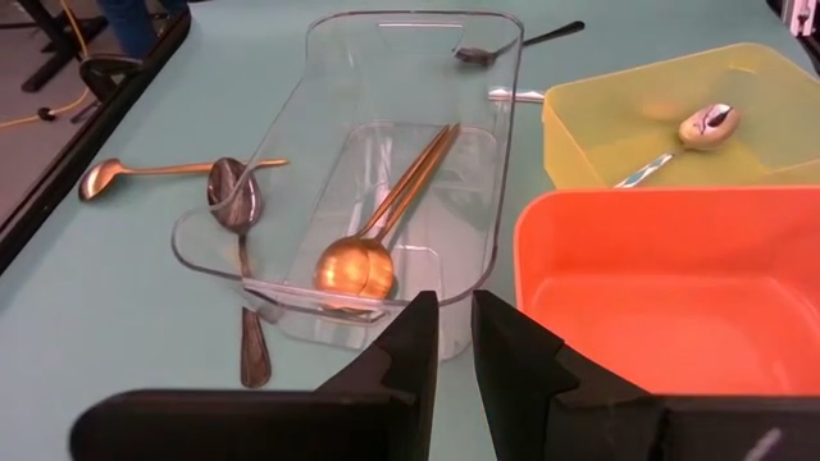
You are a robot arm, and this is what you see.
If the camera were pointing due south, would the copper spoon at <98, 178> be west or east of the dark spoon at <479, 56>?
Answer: east
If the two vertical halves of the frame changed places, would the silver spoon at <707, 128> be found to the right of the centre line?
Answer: no
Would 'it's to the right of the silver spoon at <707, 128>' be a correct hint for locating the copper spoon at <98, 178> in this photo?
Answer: no
